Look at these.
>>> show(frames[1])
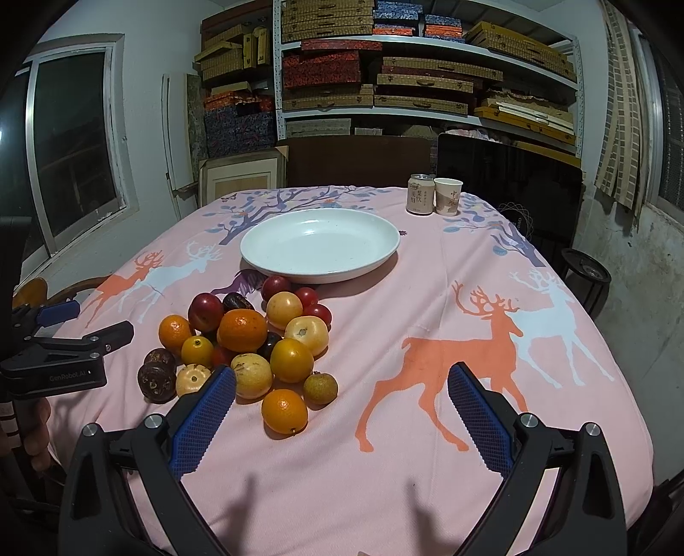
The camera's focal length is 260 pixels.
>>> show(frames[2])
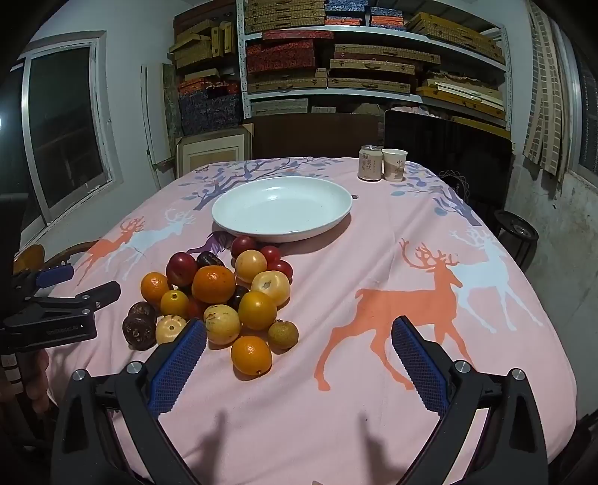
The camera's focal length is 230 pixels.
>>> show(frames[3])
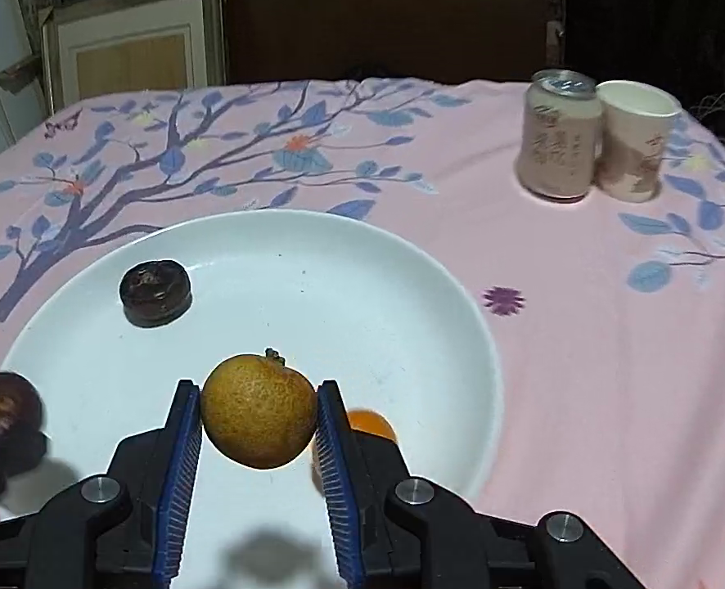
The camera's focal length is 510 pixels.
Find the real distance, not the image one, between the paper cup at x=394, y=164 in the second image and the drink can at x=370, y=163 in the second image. 69 mm
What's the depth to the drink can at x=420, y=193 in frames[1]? 559 mm
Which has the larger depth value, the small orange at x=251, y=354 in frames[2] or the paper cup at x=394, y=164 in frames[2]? the paper cup
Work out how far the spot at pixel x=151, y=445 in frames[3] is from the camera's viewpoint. 90 mm
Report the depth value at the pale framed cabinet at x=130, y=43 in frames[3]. 1179 mm
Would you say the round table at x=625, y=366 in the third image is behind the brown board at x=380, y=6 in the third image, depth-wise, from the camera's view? no
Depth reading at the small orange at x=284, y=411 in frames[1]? 178 mm
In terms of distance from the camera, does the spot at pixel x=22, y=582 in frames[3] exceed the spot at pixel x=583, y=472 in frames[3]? no
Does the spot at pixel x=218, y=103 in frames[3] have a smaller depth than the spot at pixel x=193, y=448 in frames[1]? no
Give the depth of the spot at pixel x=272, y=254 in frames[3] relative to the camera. 317 mm
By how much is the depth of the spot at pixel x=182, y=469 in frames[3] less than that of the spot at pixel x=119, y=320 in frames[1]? 205 mm
